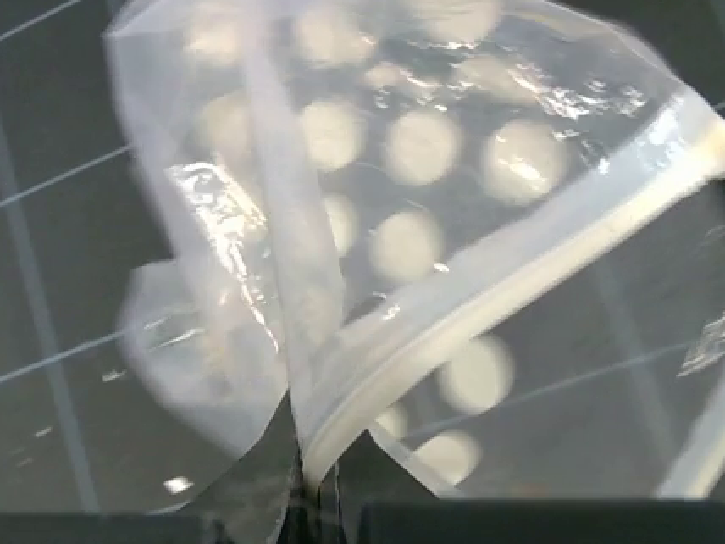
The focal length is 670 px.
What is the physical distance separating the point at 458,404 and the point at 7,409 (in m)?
0.28

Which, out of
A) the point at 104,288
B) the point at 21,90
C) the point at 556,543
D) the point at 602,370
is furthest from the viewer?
the point at 21,90

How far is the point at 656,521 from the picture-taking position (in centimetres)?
3.4

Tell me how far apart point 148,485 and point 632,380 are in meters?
0.27

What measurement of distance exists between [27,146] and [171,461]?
221 millimetres

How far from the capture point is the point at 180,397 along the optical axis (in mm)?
378

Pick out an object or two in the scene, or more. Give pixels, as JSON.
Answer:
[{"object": "zip-top bag", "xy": [417, 168]}, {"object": "pale zipper", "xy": [536, 244]}]

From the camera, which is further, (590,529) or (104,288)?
(104,288)

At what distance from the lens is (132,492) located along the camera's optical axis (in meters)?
0.38

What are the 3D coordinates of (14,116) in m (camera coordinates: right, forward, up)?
(-0.225, 0.426, 0.101)

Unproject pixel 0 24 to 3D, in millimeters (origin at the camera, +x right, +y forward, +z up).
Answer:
(-239, 438, 163)

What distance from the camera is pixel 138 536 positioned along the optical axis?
0.03 meters

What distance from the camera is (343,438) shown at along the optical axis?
0.11 metres

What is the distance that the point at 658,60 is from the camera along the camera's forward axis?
0.35m

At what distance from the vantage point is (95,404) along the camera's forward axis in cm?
38.7

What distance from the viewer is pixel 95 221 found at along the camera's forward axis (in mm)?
404
